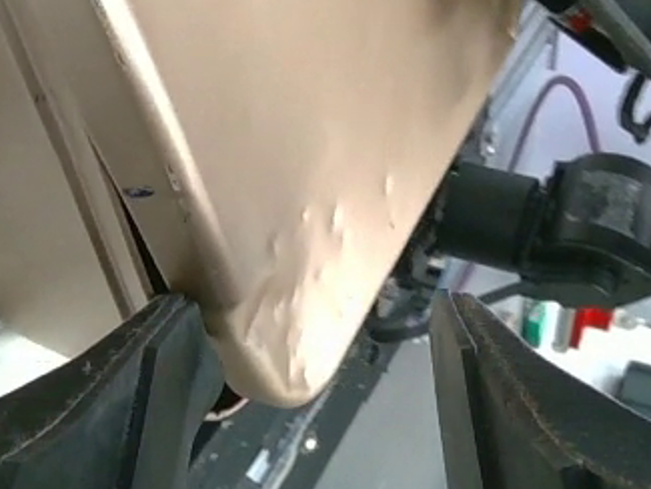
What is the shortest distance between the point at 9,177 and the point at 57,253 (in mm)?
20

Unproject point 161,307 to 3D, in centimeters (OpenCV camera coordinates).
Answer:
(-2.7, 1.0, 13.3)

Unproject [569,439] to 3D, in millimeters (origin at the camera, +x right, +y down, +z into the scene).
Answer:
(24, 19, 77)

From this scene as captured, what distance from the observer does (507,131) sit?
659 millimetres

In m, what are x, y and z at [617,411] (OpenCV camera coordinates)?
(0.033, 0.019, 0.088)

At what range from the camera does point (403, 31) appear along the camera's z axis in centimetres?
19.4

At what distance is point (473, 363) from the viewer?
0.106 m

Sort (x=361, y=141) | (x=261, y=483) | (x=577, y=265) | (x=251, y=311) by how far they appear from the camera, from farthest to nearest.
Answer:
(x=577, y=265), (x=261, y=483), (x=361, y=141), (x=251, y=311)

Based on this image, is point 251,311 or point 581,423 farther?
point 251,311

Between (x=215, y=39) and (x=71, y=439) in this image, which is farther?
(x=215, y=39)

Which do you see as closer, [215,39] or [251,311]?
[215,39]

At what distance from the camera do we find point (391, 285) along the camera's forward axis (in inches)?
18.25

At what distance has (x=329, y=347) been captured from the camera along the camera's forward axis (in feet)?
0.593

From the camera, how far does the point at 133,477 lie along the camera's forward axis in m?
0.105

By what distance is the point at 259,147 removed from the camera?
0.471ft

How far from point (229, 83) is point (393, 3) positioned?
0.230ft

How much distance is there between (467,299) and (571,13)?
0.172m

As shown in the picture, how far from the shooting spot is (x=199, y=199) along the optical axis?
0.132 meters

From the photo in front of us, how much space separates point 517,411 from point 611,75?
702 millimetres

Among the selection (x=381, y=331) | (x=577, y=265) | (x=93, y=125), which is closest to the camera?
(x=93, y=125)

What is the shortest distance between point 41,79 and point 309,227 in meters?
0.063

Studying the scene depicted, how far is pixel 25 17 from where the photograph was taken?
0.370 feet

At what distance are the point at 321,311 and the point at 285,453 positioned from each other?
0.237 meters
